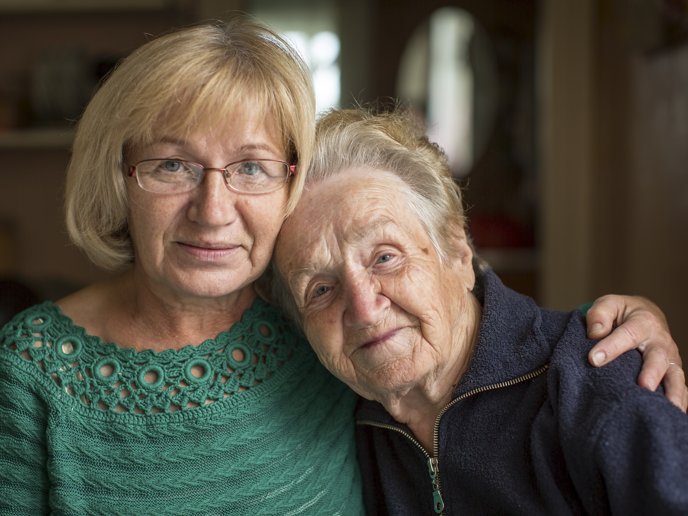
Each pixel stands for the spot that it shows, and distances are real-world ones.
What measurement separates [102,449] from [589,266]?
3180mm

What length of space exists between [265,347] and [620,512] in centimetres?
68

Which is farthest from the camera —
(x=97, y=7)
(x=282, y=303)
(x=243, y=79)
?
(x=97, y=7)

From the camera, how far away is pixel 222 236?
42.2 inches

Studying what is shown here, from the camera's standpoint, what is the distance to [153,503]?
3.58 ft

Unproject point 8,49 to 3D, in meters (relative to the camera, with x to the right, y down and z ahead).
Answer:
(-1.85, -1.15, 3.43)

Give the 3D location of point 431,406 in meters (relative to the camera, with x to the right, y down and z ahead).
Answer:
(0.17, 0.29, 1.21)

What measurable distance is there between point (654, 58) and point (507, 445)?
2134mm

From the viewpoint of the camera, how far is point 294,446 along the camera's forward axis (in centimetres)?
119

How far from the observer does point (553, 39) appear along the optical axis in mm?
3618

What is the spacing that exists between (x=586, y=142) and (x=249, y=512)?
3.17m

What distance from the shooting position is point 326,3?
407 cm

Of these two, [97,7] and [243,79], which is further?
[97,7]

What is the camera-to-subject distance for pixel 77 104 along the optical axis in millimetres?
3275

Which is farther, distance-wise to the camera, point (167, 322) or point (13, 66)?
point (13, 66)

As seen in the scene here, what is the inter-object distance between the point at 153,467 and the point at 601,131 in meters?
3.11

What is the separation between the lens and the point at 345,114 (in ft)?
4.22

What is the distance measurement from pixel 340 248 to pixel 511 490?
51 centimetres

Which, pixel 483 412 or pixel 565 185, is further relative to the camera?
pixel 565 185

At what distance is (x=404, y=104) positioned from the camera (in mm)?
1462

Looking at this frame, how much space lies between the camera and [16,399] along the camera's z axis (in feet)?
3.62

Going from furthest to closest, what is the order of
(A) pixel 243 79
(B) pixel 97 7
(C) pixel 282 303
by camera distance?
(B) pixel 97 7
(C) pixel 282 303
(A) pixel 243 79

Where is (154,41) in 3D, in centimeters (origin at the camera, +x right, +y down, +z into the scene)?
(-34, -39, 112)
